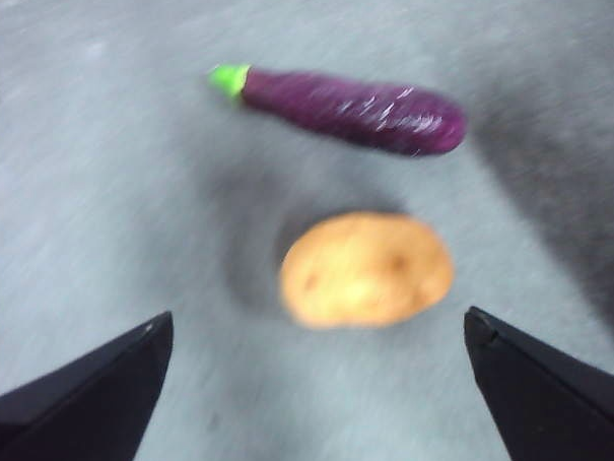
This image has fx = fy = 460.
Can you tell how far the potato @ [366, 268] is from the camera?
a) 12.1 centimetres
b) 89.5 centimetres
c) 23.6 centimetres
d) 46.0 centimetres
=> c) 23.6 centimetres
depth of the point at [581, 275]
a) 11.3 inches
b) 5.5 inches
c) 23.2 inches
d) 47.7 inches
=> a) 11.3 inches
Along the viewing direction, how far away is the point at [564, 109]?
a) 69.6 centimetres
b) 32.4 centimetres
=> b) 32.4 centimetres
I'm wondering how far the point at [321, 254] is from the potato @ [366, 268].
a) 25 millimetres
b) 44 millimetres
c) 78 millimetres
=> a) 25 millimetres
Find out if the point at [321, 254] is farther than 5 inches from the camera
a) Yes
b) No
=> a) Yes
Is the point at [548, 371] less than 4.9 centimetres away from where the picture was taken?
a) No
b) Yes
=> a) No
